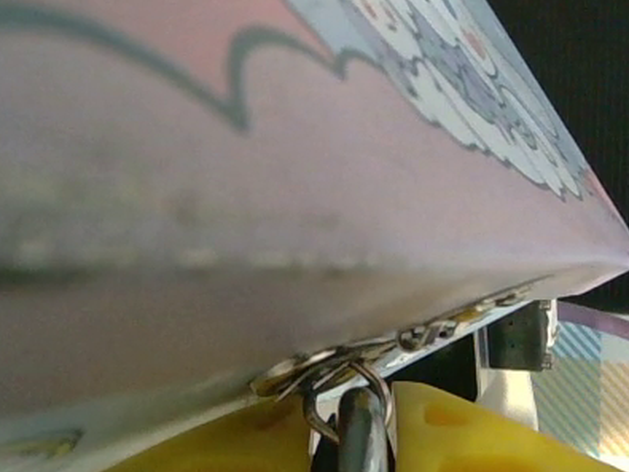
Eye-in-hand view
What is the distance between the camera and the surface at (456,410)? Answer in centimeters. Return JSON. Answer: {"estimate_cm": 8.2}
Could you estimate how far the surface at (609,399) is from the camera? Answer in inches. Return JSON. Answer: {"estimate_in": 24.1}
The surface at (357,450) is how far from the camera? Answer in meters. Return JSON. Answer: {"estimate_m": 0.067}
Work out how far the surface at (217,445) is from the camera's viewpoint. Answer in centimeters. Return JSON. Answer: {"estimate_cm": 7.5}
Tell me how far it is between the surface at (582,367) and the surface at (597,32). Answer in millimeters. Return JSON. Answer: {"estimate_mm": 351}
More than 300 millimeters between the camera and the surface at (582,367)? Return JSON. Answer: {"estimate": true}
